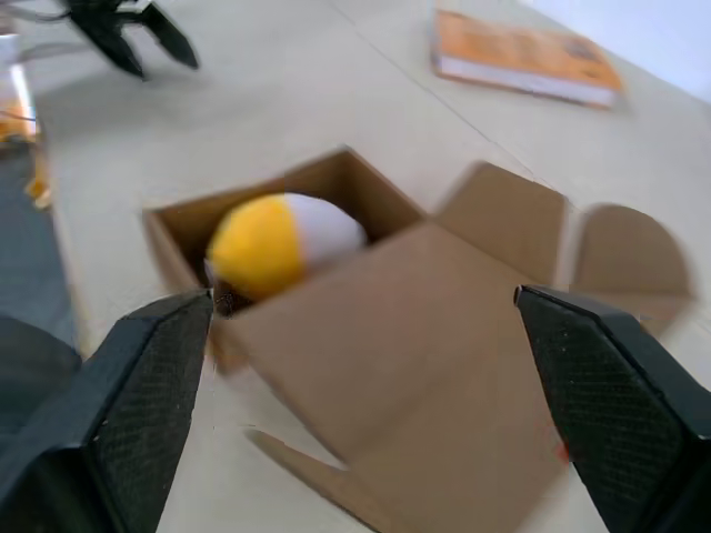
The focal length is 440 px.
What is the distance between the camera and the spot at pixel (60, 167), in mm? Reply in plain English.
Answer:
In camera coordinates, the spot at pixel (60, 167) has a depth of 365 mm.
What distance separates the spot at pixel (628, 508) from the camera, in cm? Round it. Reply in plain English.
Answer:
The z-distance from the camera to the spot at pixel (628, 508) is 7 cm.
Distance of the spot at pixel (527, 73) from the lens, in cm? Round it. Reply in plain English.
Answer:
Along the camera's viewing axis, the spot at pixel (527, 73) is 55 cm out.
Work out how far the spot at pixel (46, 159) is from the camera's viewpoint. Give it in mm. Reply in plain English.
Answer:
Relative to the camera, the spot at pixel (46, 159) sits at a depth of 369 mm.
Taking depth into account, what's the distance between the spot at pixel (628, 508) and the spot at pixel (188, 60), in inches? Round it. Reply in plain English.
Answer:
Taking depth into account, the spot at pixel (628, 508) and the spot at pixel (188, 60) are 19 in apart.
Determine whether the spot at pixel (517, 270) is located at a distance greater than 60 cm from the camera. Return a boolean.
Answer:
false
